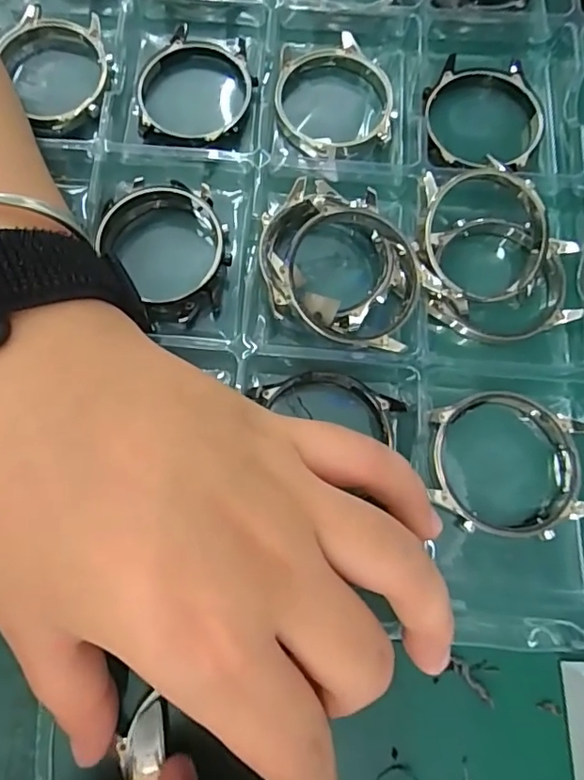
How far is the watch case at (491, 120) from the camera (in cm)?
21.3
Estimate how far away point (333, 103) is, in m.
0.212
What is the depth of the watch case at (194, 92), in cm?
21.8
